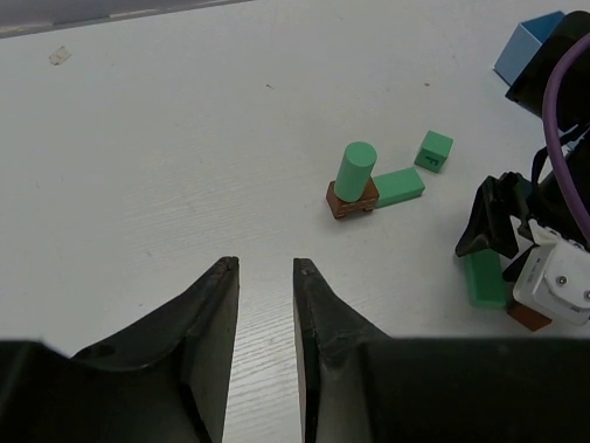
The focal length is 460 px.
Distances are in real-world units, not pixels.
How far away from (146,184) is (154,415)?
445 millimetres

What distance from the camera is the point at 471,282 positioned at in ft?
1.49

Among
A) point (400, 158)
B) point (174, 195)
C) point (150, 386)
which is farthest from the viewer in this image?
point (400, 158)

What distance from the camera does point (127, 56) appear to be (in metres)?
0.57

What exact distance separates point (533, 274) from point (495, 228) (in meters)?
0.06

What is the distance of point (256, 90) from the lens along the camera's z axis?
56.1 centimetres

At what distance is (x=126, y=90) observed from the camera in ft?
1.77

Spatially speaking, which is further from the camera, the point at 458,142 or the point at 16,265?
the point at 458,142

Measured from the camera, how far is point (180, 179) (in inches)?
19.15

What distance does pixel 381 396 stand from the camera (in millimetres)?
36

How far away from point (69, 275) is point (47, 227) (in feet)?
0.20

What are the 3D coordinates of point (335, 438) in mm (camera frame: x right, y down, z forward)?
(5, 27, 58)

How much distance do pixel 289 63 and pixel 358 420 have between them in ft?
1.94

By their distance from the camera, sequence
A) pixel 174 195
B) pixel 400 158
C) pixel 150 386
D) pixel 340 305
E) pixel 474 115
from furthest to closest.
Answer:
pixel 474 115 → pixel 400 158 → pixel 174 195 → pixel 340 305 → pixel 150 386

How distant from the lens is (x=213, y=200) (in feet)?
1.57

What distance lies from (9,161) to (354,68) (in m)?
0.42

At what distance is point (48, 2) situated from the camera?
599mm

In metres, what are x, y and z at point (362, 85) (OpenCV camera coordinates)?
(0.086, -0.173, 0.585)

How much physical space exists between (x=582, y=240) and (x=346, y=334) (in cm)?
32.5

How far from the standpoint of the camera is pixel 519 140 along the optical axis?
56.4 cm

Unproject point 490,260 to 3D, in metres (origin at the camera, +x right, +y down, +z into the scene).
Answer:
(0.194, 0.038, 0.461)

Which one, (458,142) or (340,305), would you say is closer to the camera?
(340,305)
